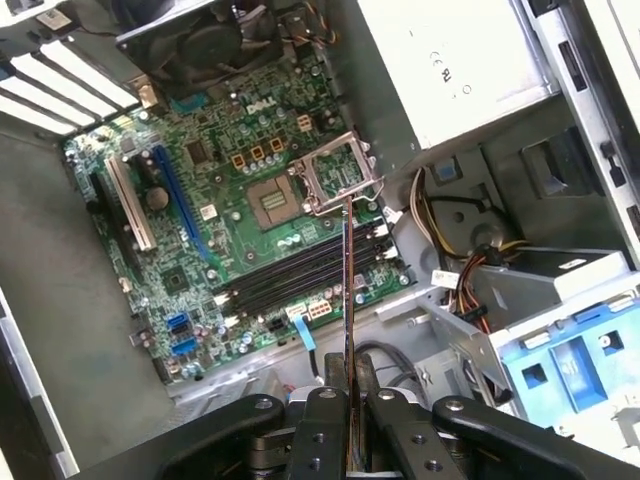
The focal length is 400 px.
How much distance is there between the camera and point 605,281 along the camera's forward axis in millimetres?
211

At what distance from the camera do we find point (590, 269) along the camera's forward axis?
0.21 metres

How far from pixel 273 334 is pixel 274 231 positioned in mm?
93

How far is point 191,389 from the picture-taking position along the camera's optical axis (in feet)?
1.19

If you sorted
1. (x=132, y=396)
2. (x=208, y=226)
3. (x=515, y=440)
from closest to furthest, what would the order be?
(x=515, y=440) → (x=132, y=396) → (x=208, y=226)

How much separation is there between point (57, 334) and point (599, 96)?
35.6cm

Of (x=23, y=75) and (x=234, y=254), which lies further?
(x=234, y=254)

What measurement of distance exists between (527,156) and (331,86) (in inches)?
7.93

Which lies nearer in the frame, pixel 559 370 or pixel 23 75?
pixel 559 370

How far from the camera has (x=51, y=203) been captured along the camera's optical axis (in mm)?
316

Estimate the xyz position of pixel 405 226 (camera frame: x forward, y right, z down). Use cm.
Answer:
(36.3, 7.8, -1.6)

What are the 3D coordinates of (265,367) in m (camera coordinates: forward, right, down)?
(0.371, -0.052, 0.116)

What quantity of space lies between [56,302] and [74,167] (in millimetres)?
141

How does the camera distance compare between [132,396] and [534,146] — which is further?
[132,396]

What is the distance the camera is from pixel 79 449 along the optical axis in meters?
0.24

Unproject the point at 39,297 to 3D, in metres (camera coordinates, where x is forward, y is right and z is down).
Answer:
(0.263, -0.189, 0.036)

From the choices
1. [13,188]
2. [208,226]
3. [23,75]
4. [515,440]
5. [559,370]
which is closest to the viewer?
[515,440]

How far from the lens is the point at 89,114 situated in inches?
13.17

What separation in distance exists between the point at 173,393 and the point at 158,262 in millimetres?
122

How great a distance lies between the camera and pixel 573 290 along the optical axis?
211mm

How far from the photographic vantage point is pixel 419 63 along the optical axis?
21.2 centimetres

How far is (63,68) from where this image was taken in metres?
0.27

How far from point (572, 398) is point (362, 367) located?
0.13 m
